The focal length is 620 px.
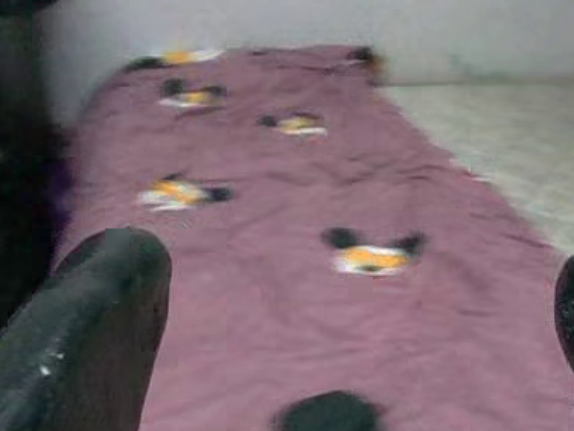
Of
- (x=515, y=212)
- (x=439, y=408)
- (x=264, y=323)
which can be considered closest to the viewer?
(x=439, y=408)

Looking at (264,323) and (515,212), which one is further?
(515,212)

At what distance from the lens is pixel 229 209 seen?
0.867 metres

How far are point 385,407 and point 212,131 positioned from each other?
2.158 ft

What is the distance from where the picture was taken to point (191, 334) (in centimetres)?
63.6

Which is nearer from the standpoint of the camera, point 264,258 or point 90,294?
point 90,294

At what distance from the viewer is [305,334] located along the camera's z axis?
0.633 metres

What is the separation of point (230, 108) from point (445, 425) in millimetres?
789

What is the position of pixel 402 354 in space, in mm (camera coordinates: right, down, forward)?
(114, 137, 602)

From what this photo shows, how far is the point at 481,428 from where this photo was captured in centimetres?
50.7

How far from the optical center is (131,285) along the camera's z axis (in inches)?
3.33

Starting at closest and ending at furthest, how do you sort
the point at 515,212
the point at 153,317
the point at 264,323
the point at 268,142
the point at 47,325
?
1. the point at 47,325
2. the point at 153,317
3. the point at 264,323
4. the point at 515,212
5. the point at 268,142

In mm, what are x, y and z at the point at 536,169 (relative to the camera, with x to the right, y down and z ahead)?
(434, -80, 1053)

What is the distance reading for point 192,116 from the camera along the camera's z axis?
113.1 centimetres

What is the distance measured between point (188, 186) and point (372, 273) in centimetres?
32.7

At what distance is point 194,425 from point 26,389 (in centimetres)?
49.6

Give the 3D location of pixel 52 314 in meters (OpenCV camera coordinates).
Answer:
(-0.026, 0.011, 0.071)

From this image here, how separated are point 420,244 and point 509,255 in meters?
0.111

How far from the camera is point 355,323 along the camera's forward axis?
2.123ft

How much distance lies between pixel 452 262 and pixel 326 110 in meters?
0.538

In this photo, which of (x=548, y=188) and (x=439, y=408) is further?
(x=548, y=188)

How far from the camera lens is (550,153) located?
3.673 feet

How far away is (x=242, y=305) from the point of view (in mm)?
678
